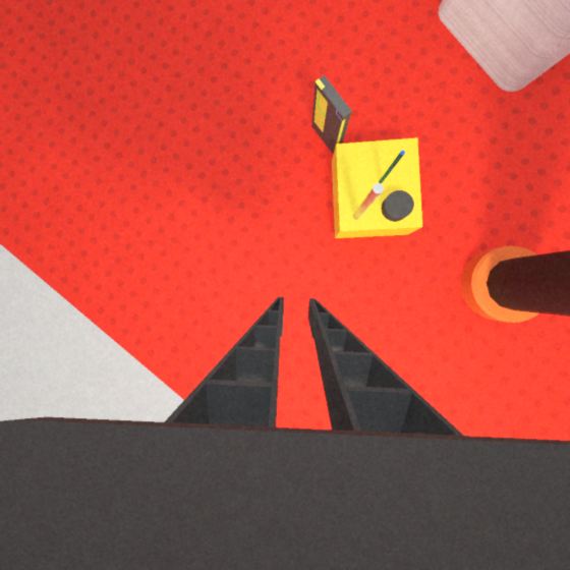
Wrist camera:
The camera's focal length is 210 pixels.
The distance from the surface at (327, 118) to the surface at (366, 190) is 4 inches.
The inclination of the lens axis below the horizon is 86°.
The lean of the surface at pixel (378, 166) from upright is 90°.
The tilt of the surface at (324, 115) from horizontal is 90°.
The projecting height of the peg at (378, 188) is 3 inches.
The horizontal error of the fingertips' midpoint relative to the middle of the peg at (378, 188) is 5 inches.
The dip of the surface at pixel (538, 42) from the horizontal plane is 90°.
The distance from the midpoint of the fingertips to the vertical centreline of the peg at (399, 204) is 6 inches.
